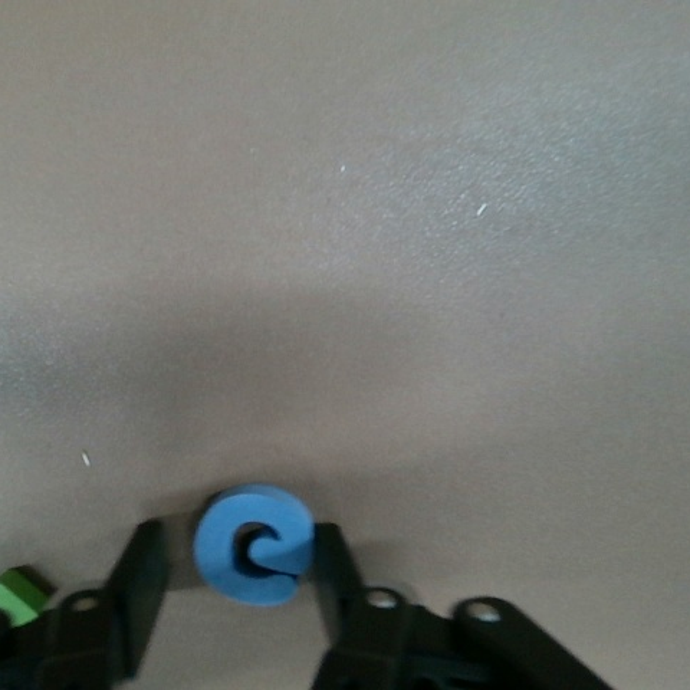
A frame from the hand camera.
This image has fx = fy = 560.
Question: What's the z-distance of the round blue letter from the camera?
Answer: 148 millimeters

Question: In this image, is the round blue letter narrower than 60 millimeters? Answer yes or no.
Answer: yes

